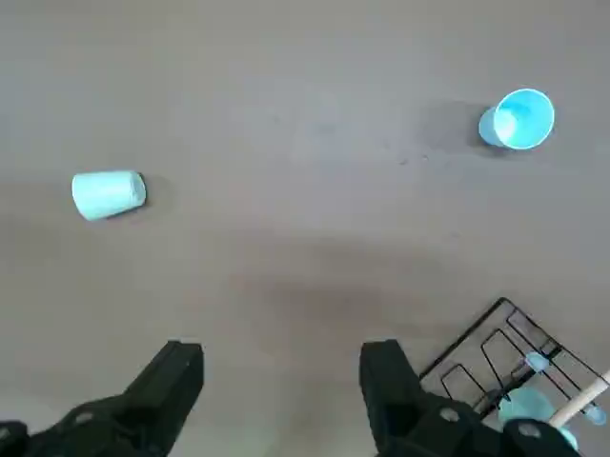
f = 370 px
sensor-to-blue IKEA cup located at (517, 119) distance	20.9in
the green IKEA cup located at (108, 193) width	2.7in
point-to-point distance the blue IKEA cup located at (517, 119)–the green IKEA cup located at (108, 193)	24.2in
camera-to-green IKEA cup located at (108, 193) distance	21.7in
